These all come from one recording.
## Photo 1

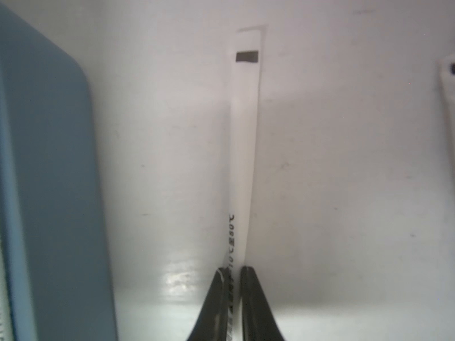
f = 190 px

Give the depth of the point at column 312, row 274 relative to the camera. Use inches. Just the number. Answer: 3.6
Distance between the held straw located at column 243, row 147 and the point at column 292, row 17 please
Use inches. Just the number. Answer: 2.2
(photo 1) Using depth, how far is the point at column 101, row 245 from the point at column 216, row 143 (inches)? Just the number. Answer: 2.8
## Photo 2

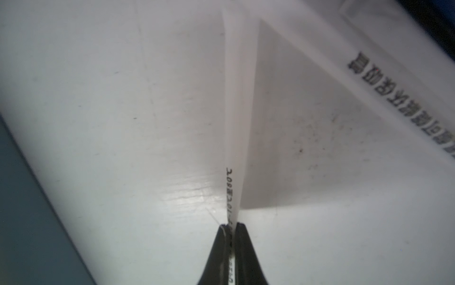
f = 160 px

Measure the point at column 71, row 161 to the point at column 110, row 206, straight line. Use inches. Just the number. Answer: 1.6
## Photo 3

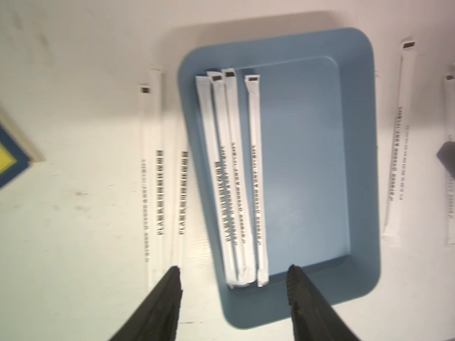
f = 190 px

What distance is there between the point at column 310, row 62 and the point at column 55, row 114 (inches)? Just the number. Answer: 10.7
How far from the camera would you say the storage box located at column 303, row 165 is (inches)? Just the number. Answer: 8.8
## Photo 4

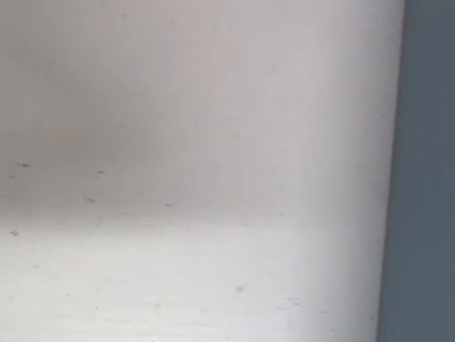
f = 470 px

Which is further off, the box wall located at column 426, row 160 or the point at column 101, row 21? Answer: box wall located at column 426, row 160
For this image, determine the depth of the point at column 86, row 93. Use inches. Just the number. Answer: 5.8
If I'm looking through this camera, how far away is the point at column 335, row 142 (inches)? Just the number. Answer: 7.1
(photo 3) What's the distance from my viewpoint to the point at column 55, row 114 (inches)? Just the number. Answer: 8.0
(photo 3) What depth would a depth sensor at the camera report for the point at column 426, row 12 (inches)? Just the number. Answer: 8.1
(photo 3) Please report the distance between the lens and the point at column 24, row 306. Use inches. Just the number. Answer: 9.1
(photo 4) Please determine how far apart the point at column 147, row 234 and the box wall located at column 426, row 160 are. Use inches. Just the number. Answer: 3.7
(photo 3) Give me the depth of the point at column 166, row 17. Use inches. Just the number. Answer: 7.6
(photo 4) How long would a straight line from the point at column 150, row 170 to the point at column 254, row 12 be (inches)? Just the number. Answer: 2.5
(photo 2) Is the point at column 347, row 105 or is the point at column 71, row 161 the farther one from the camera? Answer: point at column 71, row 161
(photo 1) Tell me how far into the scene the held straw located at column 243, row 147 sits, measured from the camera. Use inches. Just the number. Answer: 3.5
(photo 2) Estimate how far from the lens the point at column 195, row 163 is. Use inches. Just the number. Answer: 3.9
